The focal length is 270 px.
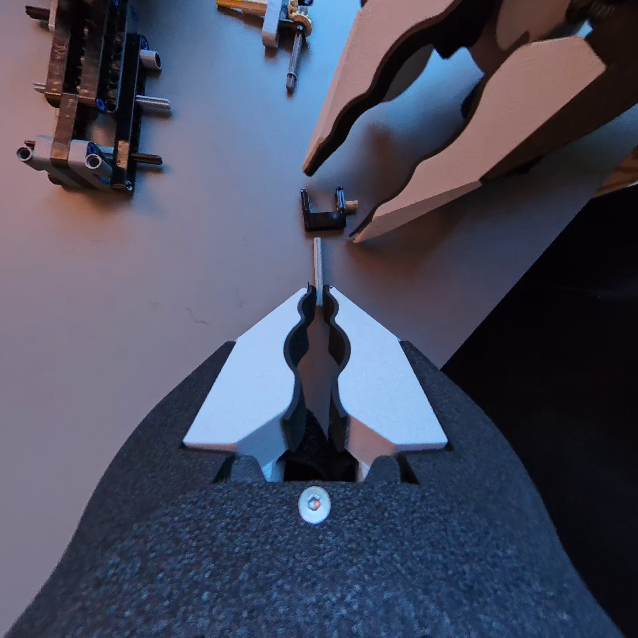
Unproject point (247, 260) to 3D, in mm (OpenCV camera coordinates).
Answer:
(-42, -34, 155)

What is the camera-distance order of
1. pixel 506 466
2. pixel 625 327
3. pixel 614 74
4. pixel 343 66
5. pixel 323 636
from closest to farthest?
1. pixel 323 636
2. pixel 506 466
3. pixel 614 74
4. pixel 343 66
5. pixel 625 327

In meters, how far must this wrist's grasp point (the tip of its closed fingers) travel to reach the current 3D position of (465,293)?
0.09

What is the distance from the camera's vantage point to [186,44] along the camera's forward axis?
15.5 cm

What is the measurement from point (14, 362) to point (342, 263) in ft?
0.62

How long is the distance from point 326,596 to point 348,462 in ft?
0.39

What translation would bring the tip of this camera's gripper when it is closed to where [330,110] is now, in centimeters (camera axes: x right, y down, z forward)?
(0.5, -7.9, -3.2)

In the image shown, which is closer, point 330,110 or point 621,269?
point 330,110

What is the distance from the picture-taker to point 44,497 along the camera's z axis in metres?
0.14

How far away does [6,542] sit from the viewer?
144 millimetres

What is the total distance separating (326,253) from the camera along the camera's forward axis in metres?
0.16

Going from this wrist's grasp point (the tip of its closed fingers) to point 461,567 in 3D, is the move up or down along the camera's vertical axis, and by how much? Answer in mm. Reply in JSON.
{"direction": "down", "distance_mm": 54}

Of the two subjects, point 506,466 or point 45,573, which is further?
point 45,573

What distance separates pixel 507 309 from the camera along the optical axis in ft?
0.54

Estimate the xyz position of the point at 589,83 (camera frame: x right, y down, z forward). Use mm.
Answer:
(84, -73, 83)

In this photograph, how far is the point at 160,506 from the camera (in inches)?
2.08

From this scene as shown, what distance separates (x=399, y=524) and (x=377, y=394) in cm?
3.3

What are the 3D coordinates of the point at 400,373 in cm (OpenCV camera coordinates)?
(2.5, 1.7, 8.4)

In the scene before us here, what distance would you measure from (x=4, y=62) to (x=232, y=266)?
168 millimetres

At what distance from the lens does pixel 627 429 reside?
0.380 ft

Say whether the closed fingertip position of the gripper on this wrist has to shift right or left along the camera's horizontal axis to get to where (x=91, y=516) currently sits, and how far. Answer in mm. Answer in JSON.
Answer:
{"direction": "left", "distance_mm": 45}

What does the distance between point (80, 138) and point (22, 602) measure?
0.807ft

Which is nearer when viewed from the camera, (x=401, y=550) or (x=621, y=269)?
(x=401, y=550)

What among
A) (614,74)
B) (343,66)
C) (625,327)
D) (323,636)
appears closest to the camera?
(323,636)

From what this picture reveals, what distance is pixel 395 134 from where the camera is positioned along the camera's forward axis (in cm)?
16.1

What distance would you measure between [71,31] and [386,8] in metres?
0.15

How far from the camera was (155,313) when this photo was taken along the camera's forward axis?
0.496ft
